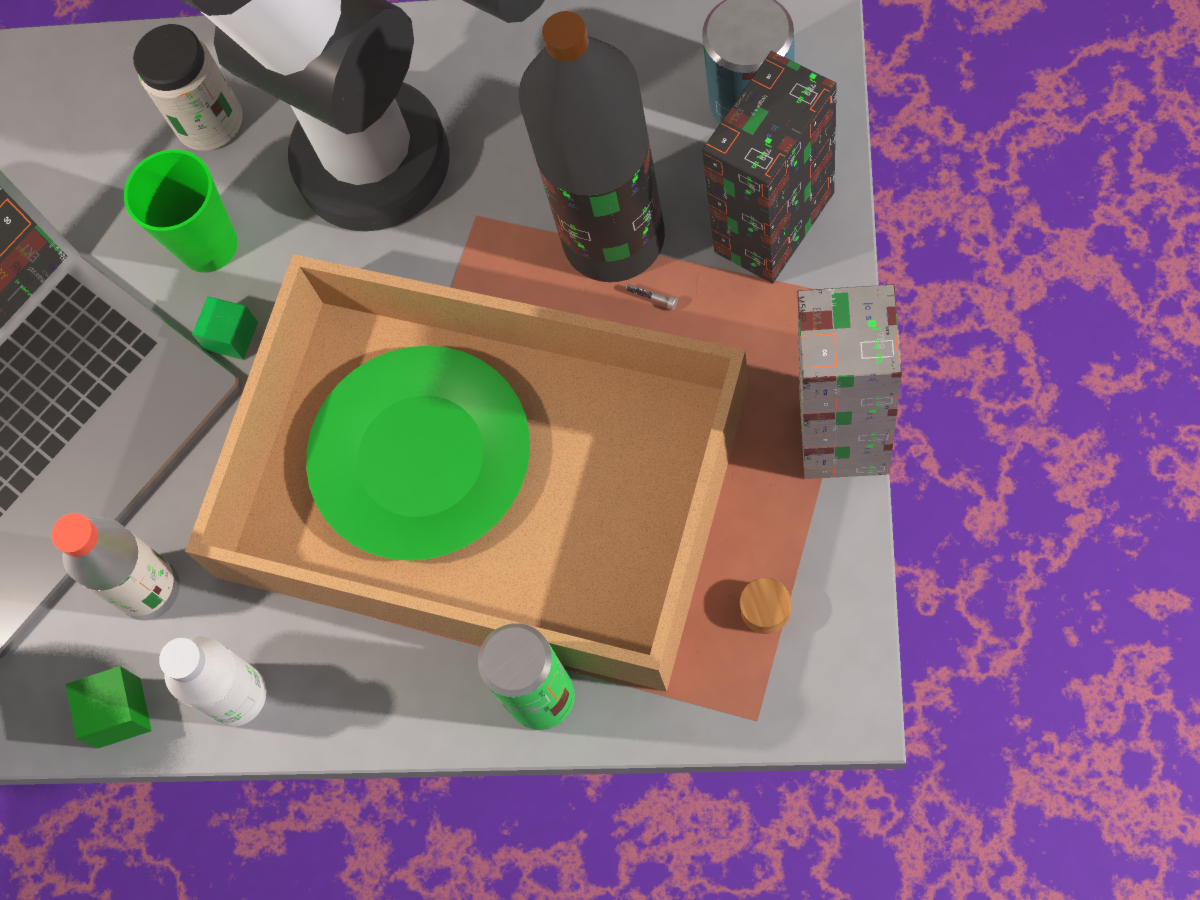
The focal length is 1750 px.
(1) Estimate the camera's range to the cup seen at (x=175, y=200). Use m.
Solution: 1.49 m
(2) Tell me how far into the scene the bolt seen at (x=654, y=296) sits, measured from the camera. Use m.
Solution: 1.45 m
(3) depth of the cylinder seen at (x=765, y=605)
Use m.
Solution: 1.34 m
(4) What depth would a depth sensor at the camera report for pixel (x=468, y=421)? Use m.
Solution: 1.43 m
(5) Could you work out the distance between pixel (x=842, y=13) and the bolt seen at (x=654, y=296)? Use m.
Solution: 0.32 m
(6) Looking at this photo, what's the depth of pixel (x=919, y=119)? Use m.
Solution: 2.52 m
